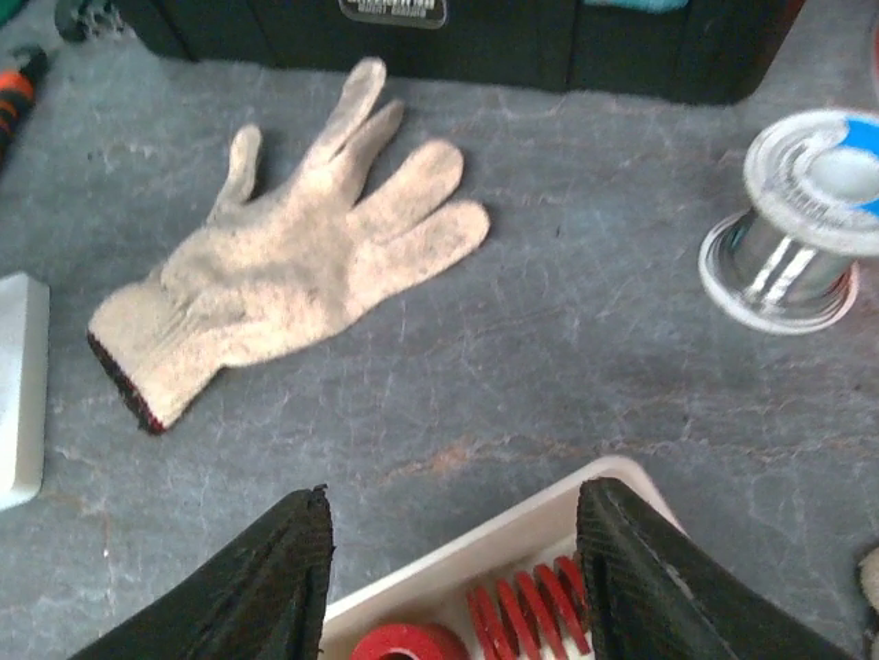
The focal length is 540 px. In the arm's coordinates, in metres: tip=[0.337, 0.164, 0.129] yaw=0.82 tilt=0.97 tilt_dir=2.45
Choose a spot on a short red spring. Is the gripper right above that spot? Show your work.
Short red spring: at (541, 608)
Going straight down, the gripper lands at: (461, 544)
Error right in the image ≈ 0.021 m
Error up in the image ≈ -0.014 m
Image right, in the arm's axes = (cos(yaw), sin(yaw)) = (cos(0.82), sin(0.82)) = (0.682, 0.731)
Image up, in the arm's axes = (-sin(yaw), cos(yaw)) = (-0.731, 0.682)
Move = error right × image right + error up × image up = 0.021 × (0.682, 0.731) + (-0.014) × (-0.731, 0.682) = (0.025, 0.006) m
New position = tip + move = (0.337, 0.164) + (0.025, 0.006) = (0.362, 0.170) m
Distance to move = √(0.025² + 0.006²) = 0.026 m
Lined up (within 0.02 m)? 0.026 ≥ 0.02, so no
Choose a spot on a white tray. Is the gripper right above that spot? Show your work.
White tray: at (532, 532)
Going straight down, the gripper lands at: (461, 544)
Error right in the image ≈ 0.019 m
Error up in the image ≈ 0.006 m
Image right, in the arm's axes = (cos(yaw), sin(yaw)) = (cos(0.82), sin(0.82)) = (0.682, 0.731)
Image up, in the arm's axes = (-sin(yaw), cos(yaw)) = (-0.731, 0.682)
Move = error right × image right + error up × image up = 0.019 × (0.682, 0.731) + 0.006 × (-0.731, 0.682) = (0.009, 0.018) m
New position = tip + move = (0.337, 0.164) + (0.009, 0.018) = (0.346, 0.182) m
Distance to move = √(0.009² + 0.018²) = 0.02012 m
Lined up (within 0.02 m)? 0.02012 ≥ 0.02, so no
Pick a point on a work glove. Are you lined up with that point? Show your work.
Work glove: at (284, 267)
Going straight down, the gripper lands at: (461, 544)
Error right in the image ≈ -0.083 m
Error up in the image ≈ 0.126 m
Image right, in the arm's axes = (cos(yaw), sin(yaw)) = (cos(0.82), sin(0.82)) = (0.682, 0.731)
Image up, in the arm's axes = (-sin(yaw), cos(yaw)) = (-0.731, 0.682)
Move = error right × image right + error up × image up = -0.083 × (0.682, 0.731) + 0.126 × (-0.731, 0.682) = (-0.149, 0.025) m
New position = tip + move = (0.337, 0.164) + (-0.149, 0.025) = (0.188, 0.189) m
Distance to move = √((-0.149)² + 0.025²) = 0.151 m
Lined up (within 0.02 m)? 0.151 ≥ 0.02, so no
